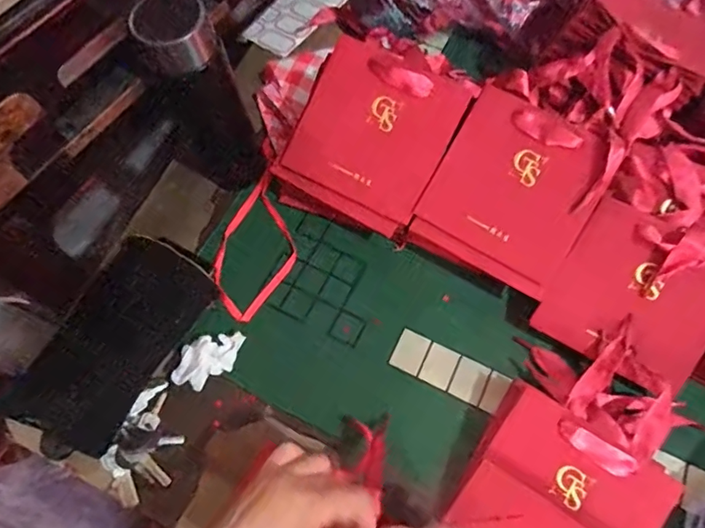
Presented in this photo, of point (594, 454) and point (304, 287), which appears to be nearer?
point (594, 454)

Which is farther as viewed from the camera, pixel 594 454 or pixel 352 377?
pixel 352 377

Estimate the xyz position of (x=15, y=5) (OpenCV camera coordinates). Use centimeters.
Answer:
(-21.5, -16.5, 31.3)

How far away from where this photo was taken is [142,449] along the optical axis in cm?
44.1

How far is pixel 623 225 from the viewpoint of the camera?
1.466ft

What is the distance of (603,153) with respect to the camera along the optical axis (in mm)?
427

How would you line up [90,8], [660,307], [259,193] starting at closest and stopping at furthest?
1. [90,8]
2. [660,307]
3. [259,193]

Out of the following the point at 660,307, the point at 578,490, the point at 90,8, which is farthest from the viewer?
the point at 660,307

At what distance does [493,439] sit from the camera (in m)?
0.412

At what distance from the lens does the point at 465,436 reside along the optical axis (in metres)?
0.451

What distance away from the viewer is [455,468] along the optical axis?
1.453 feet

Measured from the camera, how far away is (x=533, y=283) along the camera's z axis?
0.466 meters

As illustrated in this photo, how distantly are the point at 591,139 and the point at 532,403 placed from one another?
0.235m

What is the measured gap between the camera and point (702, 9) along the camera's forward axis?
565mm

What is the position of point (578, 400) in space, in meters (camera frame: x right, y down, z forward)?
(0.193, 0.117, 0.417)

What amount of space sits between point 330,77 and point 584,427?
383 millimetres

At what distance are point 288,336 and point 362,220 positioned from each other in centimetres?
13.8

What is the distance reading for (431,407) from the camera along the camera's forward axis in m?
0.462

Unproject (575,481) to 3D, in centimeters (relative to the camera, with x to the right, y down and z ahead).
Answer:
(18.2, 17.8, 40.0)

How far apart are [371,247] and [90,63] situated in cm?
29.5

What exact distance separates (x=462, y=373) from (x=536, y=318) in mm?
88

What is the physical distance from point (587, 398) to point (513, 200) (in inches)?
7.31

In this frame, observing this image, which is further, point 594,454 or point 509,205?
point 509,205
